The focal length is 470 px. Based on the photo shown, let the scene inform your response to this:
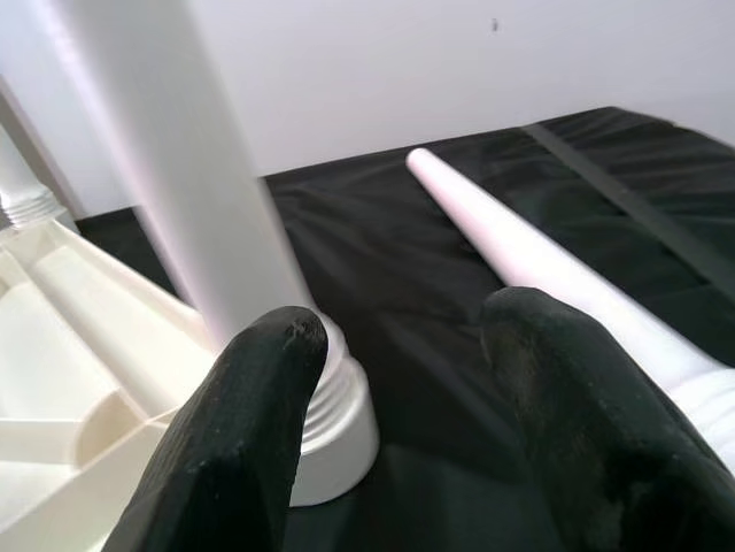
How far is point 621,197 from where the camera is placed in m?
0.342

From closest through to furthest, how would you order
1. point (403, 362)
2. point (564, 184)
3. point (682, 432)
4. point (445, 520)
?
1. point (682, 432)
2. point (445, 520)
3. point (403, 362)
4. point (564, 184)

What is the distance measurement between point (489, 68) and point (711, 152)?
0.675 ft

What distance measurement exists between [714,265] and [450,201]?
0.160 m

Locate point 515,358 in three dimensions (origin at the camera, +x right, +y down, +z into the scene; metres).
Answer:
(0.027, 0.016, 0.082)

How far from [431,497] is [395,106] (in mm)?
383

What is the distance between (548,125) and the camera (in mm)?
466

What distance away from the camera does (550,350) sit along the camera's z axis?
2.78 inches

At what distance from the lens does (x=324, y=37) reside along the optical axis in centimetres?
43.3

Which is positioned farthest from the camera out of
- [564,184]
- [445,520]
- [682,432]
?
[564,184]

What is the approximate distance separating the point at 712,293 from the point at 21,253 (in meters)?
0.521

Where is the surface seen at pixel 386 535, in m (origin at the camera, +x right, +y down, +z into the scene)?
(0.006, 0.084, 0.145)

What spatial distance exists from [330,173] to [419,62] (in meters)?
0.139

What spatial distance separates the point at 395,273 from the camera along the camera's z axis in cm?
29.5

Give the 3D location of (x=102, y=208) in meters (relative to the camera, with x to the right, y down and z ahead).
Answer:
(-0.294, -0.069, 0.513)

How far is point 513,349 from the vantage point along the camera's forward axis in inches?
3.26

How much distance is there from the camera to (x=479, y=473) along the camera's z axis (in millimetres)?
160

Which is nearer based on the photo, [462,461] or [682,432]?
[682,432]

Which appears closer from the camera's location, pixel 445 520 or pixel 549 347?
pixel 549 347

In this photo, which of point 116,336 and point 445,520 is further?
point 116,336

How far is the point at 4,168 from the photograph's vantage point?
49.6 centimetres

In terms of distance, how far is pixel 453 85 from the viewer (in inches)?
17.47

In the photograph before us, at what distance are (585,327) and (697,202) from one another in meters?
0.319
